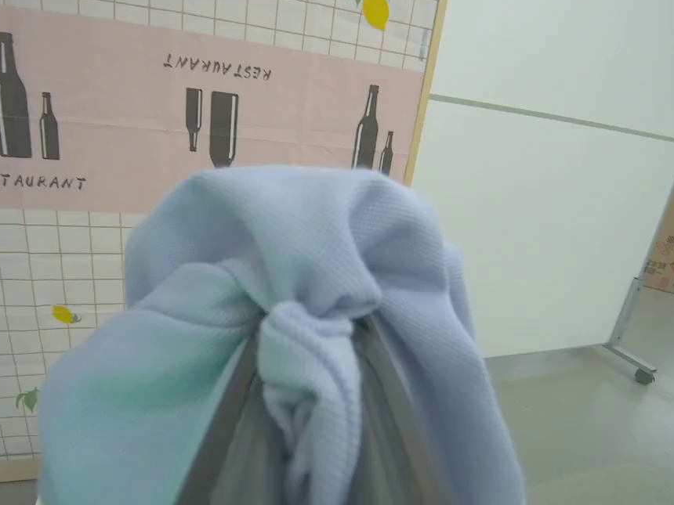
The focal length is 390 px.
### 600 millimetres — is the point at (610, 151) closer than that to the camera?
no

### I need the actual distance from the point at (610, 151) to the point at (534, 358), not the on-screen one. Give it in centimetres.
They're about 73.7 centimetres apart.

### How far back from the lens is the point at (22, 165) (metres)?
Close to 0.570 metres.

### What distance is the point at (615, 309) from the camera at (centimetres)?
151.1 centimetres from the camera.

